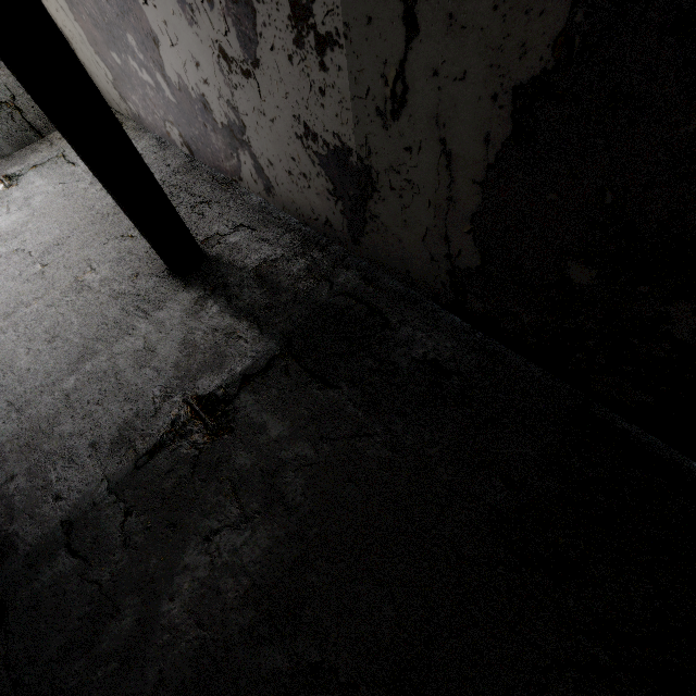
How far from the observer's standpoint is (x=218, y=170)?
6.73 meters

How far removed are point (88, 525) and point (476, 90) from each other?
5344 mm

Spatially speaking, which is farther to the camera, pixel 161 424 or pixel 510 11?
pixel 161 424

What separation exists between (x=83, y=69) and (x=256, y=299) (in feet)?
9.48

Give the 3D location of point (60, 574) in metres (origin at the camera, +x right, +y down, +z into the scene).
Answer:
(-2.88, 2.27, 3.49)

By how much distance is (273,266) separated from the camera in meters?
5.30

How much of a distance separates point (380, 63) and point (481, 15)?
3.03ft

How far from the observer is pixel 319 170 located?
4391 mm

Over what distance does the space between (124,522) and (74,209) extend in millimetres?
6189

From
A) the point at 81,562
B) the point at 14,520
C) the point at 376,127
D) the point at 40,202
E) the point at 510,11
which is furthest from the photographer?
the point at 40,202

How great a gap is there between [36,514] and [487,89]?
585 centimetres

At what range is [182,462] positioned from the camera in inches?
154

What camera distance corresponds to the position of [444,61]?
8.04 feet

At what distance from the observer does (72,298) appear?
5480mm

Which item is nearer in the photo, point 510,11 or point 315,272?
point 510,11

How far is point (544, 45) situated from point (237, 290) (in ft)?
14.0

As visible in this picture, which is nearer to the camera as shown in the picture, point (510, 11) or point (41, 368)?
point (510, 11)

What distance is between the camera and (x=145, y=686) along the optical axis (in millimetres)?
2969

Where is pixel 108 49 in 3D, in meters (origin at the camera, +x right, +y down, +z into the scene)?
(-4.48, -5.58, 6.50)

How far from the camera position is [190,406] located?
4270 millimetres

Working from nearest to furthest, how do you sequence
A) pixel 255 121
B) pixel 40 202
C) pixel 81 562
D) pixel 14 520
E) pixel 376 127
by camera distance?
1. pixel 376 127
2. pixel 81 562
3. pixel 14 520
4. pixel 255 121
5. pixel 40 202

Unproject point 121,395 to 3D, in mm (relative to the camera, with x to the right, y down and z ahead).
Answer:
(-2912, 607, 4469)

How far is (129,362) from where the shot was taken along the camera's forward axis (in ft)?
15.5
